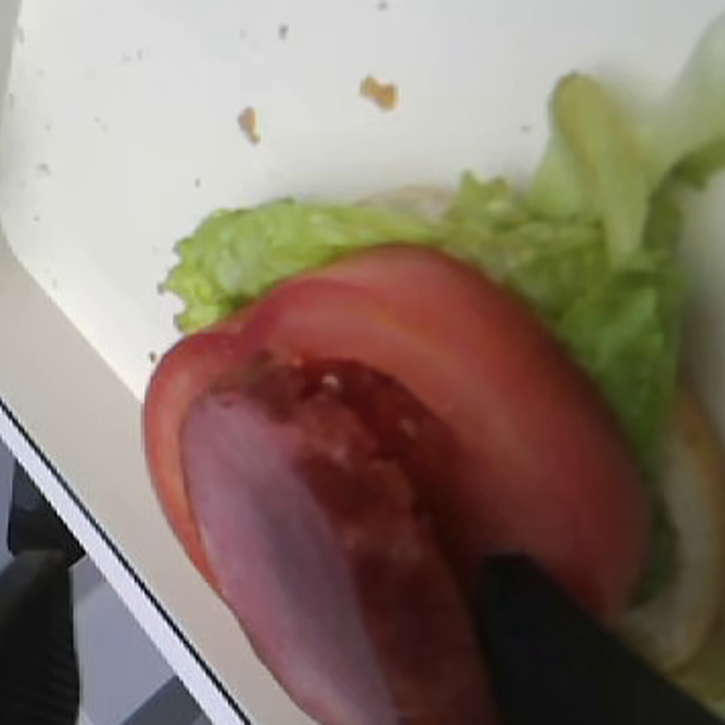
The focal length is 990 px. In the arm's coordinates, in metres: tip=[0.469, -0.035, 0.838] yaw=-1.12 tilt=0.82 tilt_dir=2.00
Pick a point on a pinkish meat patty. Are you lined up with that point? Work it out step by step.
Pinkish meat patty: pixel (337, 550)
Spot straight below the gripper: (305, 614)
Error right in the picture ≈ 0.007 m
Error up in the picture ≈ 0.013 m
Picture right, in the arm's axes = (cos(yaw), sin(yaw)) = (cos(-1.12), sin(-1.12)) = (0.436, -0.900)
Picture up, in the arm's axes = (-sin(yaw), cos(yaw)) = (0.900, 0.436)
Move = error right × picture right + error up × picture up = 0.007 × (0.436, -0.900) + 0.013 × (0.900, 0.436) = (0.015, -0.001) m
Target = tip + move = (0.469, -0.035) + (0.015, -0.001) = (0.484, -0.036) m
Length of the move = √(0.015² + (-0.001)²) = 0.015 m
Lined up (within 0.02 m)? 0.015 < 0.02, so yes
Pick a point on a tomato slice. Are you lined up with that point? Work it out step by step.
Tomato slice: pixel (518, 408)
Spot straight below the gripper: (305, 614)
Error right in the picture ≈ 0.015 m
Error up in the picture ≈ 0.026 m
Picture right, in the arm's axes = (cos(yaw), sin(yaw)) = (cos(-1.12), sin(-1.12)) = (0.436, -0.900)
Picture up, in the arm's axes = (-sin(yaw), cos(yaw)) = (0.900, 0.436)
Move = error right × picture right + error up × picture up = 0.015 × (0.436, -0.900) + 0.026 × (0.900, 0.436) = (0.030, -0.002) m
Target = tip + move = (0.469, -0.035) + (0.030, -0.002) = (0.499, -0.037) m
Length of the move = √(0.030² + (-0.002)²) = 0.030 m
Lined up (within 0.02 m)? 0.030 ≥ 0.02, so no
